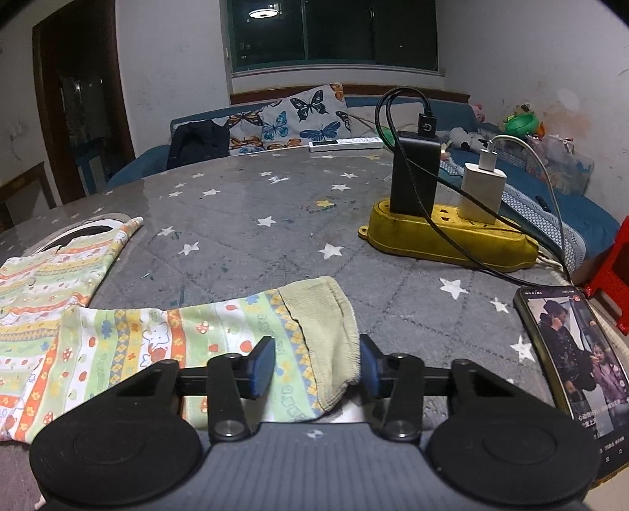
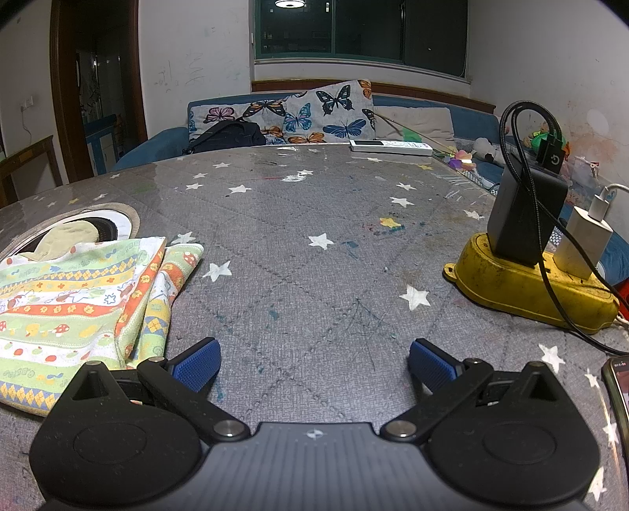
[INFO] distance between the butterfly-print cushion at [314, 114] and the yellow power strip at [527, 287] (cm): 162.4
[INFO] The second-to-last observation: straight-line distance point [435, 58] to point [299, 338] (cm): 310.3
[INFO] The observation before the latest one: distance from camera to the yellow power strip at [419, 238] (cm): 22.1
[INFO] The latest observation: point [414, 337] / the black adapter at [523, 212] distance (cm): 10.0
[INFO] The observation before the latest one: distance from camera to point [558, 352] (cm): 13.1
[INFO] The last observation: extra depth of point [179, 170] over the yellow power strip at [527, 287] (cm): 25.7
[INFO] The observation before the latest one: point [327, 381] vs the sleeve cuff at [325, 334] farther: sleeve cuff at [325, 334]
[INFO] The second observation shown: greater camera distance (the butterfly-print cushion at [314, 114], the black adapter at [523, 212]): butterfly-print cushion
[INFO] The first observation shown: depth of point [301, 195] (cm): 35.2
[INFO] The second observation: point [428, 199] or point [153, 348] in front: point [153, 348]
